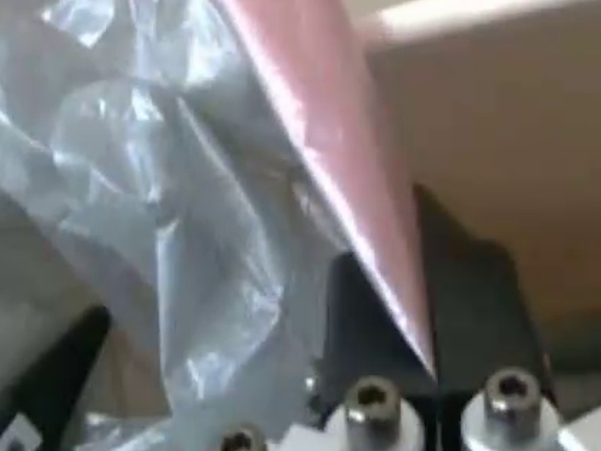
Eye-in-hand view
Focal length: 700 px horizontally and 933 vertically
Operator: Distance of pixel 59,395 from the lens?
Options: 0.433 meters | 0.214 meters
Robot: 0.214 meters
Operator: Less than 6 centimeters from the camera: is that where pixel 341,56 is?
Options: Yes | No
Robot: No
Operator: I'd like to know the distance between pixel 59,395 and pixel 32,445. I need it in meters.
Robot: 0.013 meters
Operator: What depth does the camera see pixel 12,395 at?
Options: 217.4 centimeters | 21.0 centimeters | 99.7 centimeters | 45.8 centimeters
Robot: 21.0 centimeters
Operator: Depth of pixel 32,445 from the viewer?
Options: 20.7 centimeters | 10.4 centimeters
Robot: 20.7 centimeters
